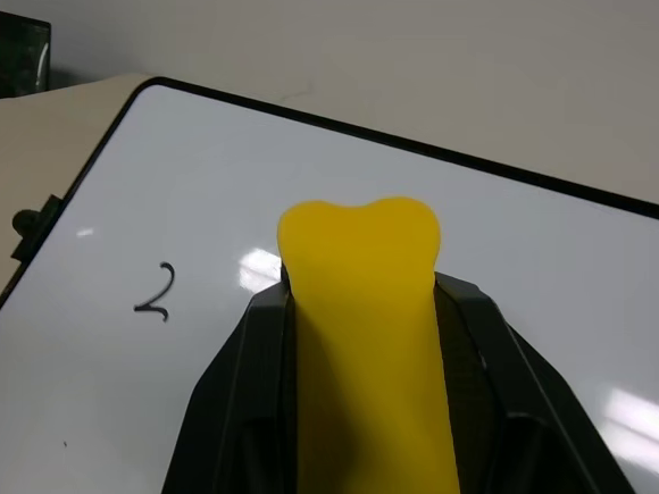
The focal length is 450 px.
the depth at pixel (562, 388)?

2.7 in.

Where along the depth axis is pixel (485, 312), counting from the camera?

3.2 in.

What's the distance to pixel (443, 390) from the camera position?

3.5 in.

